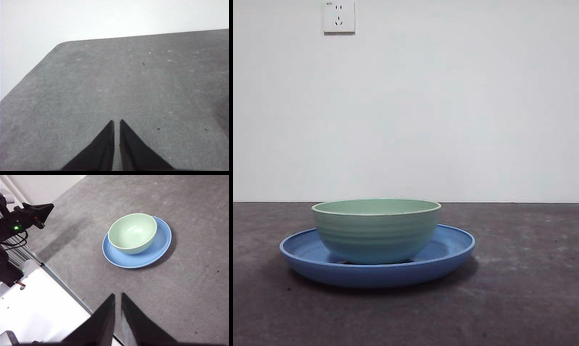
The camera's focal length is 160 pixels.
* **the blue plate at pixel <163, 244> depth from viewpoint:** 44.1 centimetres
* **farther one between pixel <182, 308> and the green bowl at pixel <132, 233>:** the green bowl at pixel <132, 233>
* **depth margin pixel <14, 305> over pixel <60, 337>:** 9.0 centimetres
